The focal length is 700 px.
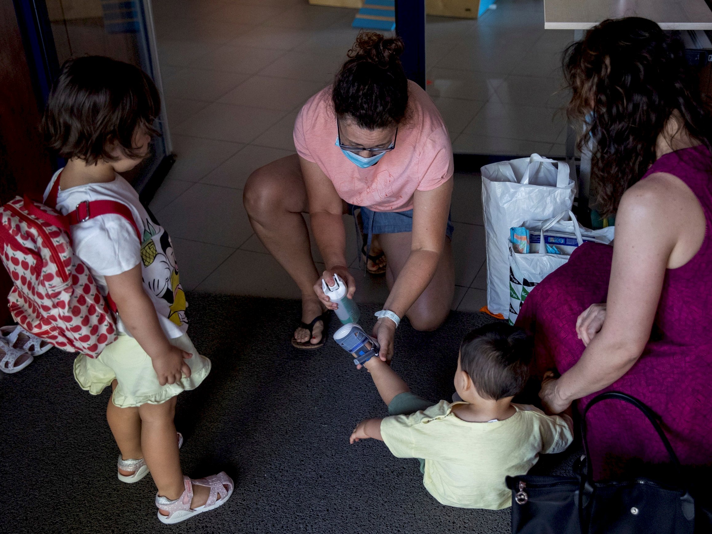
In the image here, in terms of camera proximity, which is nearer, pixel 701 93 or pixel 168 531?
pixel 701 93

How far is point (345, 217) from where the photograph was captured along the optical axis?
9.75 feet

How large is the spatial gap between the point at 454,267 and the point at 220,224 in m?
1.04

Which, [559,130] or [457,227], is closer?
[457,227]

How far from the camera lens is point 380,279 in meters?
2.49

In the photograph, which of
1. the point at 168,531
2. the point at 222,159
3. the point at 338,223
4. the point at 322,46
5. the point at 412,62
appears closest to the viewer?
the point at 168,531

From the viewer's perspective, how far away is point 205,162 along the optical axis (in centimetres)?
331

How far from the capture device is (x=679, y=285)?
1271 mm

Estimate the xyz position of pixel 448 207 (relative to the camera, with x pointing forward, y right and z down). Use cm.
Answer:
(190, 25, -16)

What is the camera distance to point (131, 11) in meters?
3.02

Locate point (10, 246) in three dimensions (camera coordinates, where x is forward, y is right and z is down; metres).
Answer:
(1.26, -0.63, -0.04)

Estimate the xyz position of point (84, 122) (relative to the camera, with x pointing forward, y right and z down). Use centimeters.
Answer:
(129, -50, -27)

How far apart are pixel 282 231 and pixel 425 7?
1148 mm

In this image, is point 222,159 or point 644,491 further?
point 222,159

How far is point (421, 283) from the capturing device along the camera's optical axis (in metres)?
1.82

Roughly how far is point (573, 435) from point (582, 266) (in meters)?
0.41

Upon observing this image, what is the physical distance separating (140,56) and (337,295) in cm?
202

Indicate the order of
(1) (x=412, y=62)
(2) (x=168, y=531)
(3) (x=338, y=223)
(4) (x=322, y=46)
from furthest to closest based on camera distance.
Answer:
(4) (x=322, y=46) > (1) (x=412, y=62) > (3) (x=338, y=223) > (2) (x=168, y=531)

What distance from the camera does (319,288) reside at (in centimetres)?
171

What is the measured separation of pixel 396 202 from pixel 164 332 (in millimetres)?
839

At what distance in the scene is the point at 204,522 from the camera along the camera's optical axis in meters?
1.66

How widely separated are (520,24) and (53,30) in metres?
2.54

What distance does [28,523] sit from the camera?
1.66 metres
